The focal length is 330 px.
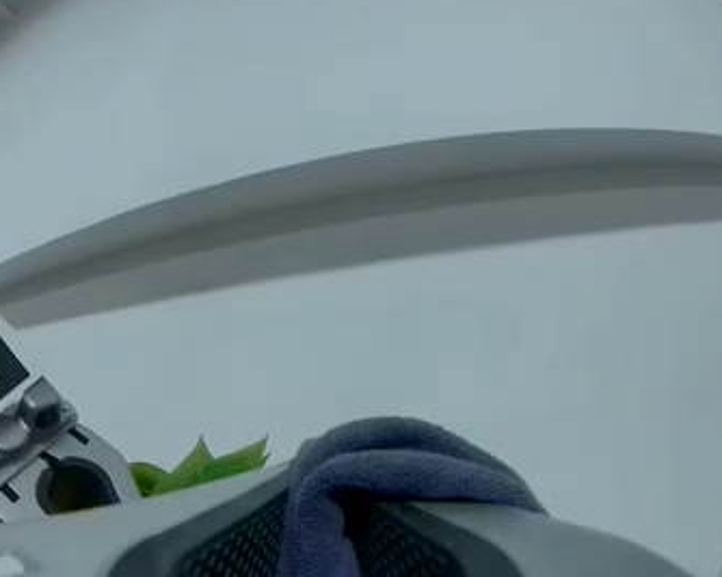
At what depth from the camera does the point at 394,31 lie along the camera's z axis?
58.2cm

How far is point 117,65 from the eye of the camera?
0.646 m

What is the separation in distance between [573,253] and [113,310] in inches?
42.33

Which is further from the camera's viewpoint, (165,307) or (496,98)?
(165,307)

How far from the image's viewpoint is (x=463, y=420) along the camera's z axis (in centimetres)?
59.7

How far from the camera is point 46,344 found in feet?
2.245

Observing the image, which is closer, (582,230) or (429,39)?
(429,39)

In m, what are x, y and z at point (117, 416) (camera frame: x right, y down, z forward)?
(-0.590, 0.307, 0.638)

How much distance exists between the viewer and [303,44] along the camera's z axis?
0.592m

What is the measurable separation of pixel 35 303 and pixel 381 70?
1110mm

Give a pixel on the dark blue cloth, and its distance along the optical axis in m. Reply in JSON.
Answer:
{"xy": [388, 463], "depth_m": 0.078}

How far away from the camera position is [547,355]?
606 mm

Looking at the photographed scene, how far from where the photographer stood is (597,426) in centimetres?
57.2

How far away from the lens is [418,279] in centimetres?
64.9

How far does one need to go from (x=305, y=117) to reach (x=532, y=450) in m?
0.771

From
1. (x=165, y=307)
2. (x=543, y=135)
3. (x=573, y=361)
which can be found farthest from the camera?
(x=165, y=307)

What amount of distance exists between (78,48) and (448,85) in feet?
3.684

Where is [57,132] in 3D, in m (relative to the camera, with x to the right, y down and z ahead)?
(-0.803, -0.439, 0.629)
